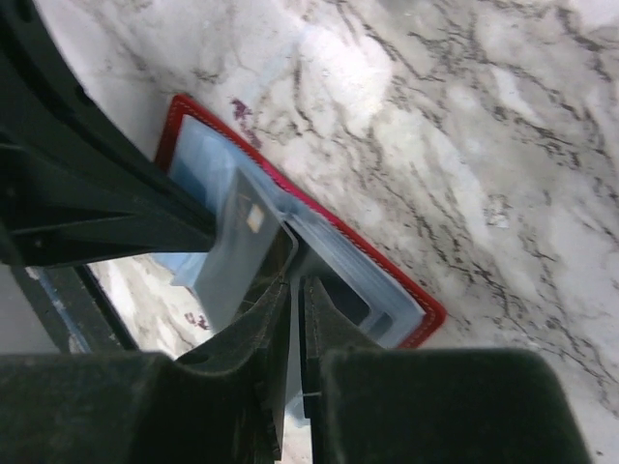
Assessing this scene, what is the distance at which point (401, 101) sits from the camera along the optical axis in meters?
0.132

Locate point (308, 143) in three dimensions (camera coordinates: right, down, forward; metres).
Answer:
(-0.002, -0.038, 0.157)

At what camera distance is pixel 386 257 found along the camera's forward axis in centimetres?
15.4

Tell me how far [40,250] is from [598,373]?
0.221m

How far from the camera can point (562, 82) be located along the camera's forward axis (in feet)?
0.349

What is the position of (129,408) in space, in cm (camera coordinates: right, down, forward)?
(-1.5, 1.4, 3.1)

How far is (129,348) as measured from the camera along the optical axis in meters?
0.316

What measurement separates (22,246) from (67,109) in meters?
0.061

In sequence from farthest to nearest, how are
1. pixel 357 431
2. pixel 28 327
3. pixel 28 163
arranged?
pixel 28 327, pixel 28 163, pixel 357 431

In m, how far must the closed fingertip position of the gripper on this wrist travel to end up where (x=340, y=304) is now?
0.020

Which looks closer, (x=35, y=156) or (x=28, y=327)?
(x=35, y=156)

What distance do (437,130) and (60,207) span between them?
151mm

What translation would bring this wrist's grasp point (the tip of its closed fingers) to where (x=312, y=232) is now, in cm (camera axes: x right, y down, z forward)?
(0.6, -2.0, 0.7)

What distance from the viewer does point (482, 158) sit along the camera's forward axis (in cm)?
12.4

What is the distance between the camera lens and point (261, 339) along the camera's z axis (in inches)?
3.30

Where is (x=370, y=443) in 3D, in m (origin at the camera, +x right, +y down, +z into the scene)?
(0.004, 0.016, 0.029)

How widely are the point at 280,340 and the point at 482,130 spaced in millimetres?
91

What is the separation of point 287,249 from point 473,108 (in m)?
0.087

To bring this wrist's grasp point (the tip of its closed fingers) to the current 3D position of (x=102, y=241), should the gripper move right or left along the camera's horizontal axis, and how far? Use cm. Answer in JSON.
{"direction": "left", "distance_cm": 9.1}

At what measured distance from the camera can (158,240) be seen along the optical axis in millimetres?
177

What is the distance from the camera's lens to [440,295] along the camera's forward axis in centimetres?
14.6

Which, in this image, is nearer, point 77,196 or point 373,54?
point 373,54

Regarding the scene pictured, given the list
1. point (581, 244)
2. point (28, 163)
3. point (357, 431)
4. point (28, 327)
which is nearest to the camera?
point (357, 431)

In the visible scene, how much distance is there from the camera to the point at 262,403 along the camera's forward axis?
0.223 ft

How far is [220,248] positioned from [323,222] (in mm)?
60

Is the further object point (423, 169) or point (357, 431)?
point (423, 169)

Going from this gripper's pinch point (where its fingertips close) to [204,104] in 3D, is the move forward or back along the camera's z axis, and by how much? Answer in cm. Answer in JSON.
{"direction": "forward", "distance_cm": 3.2}
